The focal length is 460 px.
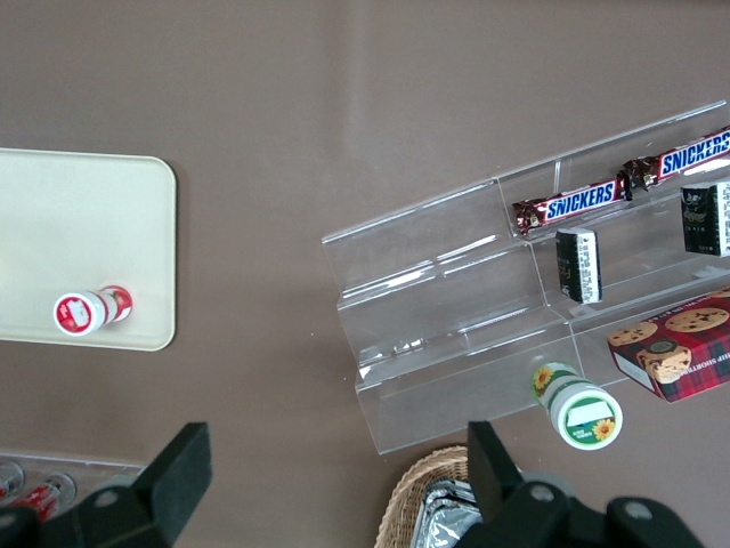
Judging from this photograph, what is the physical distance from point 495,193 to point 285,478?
48.8cm

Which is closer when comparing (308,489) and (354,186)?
(354,186)

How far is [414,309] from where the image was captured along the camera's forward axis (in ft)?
1.952

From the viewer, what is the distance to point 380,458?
634 millimetres

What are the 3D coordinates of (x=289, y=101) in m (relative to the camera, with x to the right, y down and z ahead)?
(-0.104, -0.212, 0.568)

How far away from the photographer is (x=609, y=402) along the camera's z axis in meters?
0.342

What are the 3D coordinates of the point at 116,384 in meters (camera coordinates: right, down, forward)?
(-0.358, 0.159, 0.639)

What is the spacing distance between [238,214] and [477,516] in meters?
0.489

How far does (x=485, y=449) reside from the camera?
12.1cm

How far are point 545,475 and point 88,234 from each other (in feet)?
2.294

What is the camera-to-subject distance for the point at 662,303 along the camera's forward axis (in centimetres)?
53.6

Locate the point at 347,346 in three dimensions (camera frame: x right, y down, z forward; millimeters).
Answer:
(-34, 103, 615)

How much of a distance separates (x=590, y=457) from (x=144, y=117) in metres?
0.743

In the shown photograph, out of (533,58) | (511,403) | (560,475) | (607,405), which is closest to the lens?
(607,405)

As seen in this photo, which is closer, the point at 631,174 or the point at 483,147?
the point at 631,174

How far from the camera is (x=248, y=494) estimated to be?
0.655 meters

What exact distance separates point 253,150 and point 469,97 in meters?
0.278

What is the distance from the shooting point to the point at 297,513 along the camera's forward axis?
0.654 m

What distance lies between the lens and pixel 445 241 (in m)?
0.581

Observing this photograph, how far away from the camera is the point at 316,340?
2.013 feet

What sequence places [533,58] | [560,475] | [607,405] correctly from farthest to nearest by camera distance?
1. [560,475]
2. [533,58]
3. [607,405]

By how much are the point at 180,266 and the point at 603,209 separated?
1.783 feet

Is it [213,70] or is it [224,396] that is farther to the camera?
[224,396]
